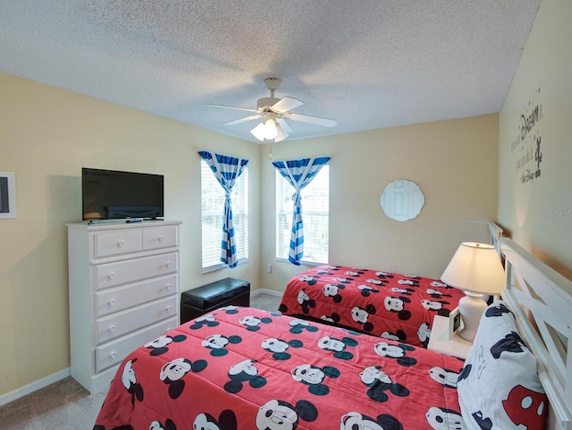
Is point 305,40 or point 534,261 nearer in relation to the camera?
point 534,261

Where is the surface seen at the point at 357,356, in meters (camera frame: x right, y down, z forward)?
(0.42, 0.82, 1.65)

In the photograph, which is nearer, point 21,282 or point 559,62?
point 559,62

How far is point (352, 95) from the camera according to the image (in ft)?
8.30

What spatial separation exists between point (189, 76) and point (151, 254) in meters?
1.60

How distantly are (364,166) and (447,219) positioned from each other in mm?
1197

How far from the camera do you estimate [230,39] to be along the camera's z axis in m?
1.67

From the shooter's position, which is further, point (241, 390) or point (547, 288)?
point (241, 390)

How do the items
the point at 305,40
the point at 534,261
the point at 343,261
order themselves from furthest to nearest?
the point at 343,261 > the point at 305,40 > the point at 534,261

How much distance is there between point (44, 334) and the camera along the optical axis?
2374mm

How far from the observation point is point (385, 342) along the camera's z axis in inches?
72.1

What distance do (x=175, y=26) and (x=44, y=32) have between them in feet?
2.56

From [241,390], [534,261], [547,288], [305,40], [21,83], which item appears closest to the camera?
[547,288]

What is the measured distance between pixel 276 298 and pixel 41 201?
3.21 meters

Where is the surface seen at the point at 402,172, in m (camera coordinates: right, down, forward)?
(1.48, -0.54, 3.59)

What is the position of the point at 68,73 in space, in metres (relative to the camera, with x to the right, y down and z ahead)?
(-1.65, -1.07, 2.13)

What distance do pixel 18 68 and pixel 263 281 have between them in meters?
3.82

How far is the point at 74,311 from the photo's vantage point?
2410 millimetres

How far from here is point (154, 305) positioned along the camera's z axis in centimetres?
269

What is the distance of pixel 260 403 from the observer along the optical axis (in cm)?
124

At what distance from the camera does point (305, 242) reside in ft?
14.4

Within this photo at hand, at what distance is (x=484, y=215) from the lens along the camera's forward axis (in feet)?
10.4

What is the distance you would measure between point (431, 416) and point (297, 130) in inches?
131
